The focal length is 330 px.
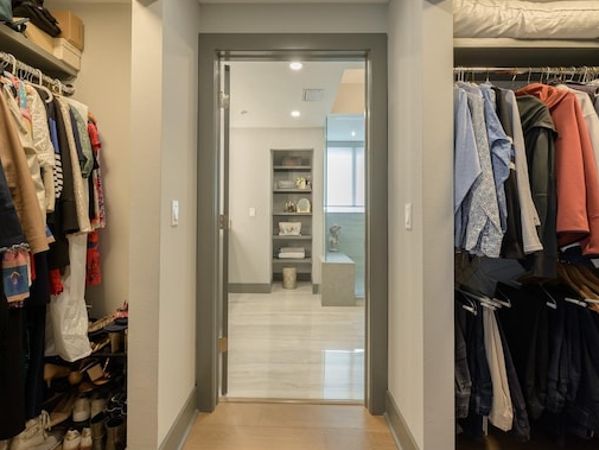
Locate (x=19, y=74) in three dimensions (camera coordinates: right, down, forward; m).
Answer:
(-1.42, -0.76, 1.61)

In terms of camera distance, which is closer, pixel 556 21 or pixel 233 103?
pixel 556 21

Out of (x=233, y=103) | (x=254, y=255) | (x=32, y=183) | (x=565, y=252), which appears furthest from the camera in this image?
(x=254, y=255)

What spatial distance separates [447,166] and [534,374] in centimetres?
106

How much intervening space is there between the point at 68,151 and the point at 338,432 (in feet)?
6.46

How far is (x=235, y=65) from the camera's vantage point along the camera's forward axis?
2862 millimetres

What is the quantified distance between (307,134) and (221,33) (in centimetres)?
312

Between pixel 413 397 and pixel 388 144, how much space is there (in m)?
1.31

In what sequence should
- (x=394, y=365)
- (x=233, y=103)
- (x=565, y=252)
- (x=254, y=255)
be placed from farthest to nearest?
(x=254, y=255), (x=233, y=103), (x=394, y=365), (x=565, y=252)

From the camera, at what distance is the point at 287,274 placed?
5149 mm

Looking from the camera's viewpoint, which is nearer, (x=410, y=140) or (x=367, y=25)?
(x=410, y=140)

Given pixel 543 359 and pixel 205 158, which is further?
pixel 205 158

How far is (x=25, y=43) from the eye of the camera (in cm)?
150

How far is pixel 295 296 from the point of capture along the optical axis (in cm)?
472

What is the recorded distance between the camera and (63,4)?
189 centimetres

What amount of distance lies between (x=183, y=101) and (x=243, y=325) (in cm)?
246

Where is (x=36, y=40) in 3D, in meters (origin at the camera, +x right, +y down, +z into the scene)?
(-1.34, -0.93, 1.61)

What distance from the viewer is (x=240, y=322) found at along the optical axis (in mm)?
3554

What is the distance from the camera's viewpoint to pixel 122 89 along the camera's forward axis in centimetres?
189

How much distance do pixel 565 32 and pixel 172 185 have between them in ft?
6.57

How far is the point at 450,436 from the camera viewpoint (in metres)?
1.38

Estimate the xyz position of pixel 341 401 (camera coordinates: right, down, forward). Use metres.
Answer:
(0.26, 1.10, 2.05)

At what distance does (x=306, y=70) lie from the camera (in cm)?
292
